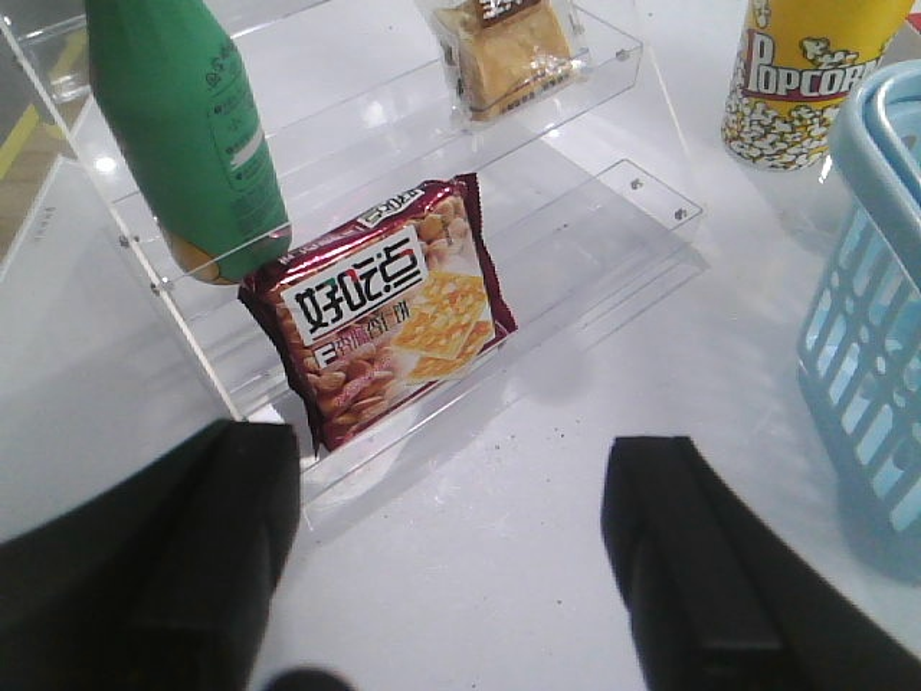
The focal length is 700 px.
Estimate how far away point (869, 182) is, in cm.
30.6
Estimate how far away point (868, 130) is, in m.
0.318
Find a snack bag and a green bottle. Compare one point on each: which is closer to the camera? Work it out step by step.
Snack bag: at (382, 310), depth ≈ 38.4 cm
Green bottle: at (167, 72), depth ≈ 29.5 cm
Comparison: 29.5 < 38.4
Answer: green bottle
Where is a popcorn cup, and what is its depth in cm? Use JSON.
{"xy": [808, 51], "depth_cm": 49.3}
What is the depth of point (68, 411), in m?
0.459
